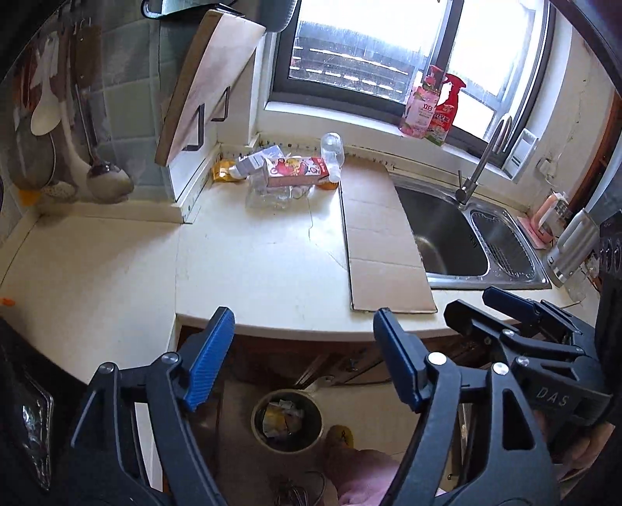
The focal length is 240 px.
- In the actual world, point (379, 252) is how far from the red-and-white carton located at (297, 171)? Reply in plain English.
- Straight-line distance, point (379, 252) to the red-and-white carton located at (297, 171): 0.26 m.
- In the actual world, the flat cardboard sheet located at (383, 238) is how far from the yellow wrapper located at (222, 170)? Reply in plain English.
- Straight-line distance, the flat cardboard sheet located at (383, 238) to the yellow wrapper located at (222, 170): 0.44 m.
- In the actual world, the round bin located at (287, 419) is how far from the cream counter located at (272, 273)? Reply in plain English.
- Straight-line distance, the round bin located at (287, 419) to the cream counter located at (272, 273): 0.83 m.
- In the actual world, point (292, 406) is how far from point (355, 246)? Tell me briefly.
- Straight-line distance, point (292, 406) to point (355, 246): 0.83 m.
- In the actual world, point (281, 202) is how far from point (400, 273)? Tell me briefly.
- Straight-line distance, point (281, 202) to point (400, 273): 0.32 m.
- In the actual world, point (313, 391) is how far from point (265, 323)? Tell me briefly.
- Straight-line distance, point (313, 391) to point (265, 323): 0.89 m.
